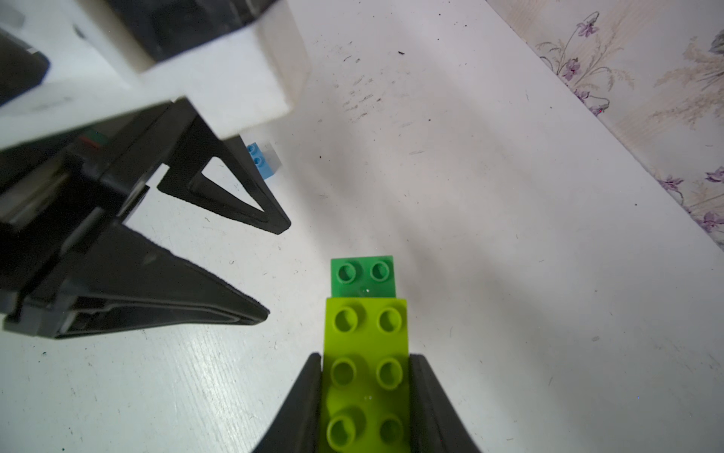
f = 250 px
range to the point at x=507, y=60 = 34.9 centimeters
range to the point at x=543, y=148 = 31.1 centimeters
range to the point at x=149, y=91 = 6.4 centimeters
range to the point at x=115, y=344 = 23.3 centimeters
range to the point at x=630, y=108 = 32.6 centimeters
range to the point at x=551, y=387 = 23.7 centimeters
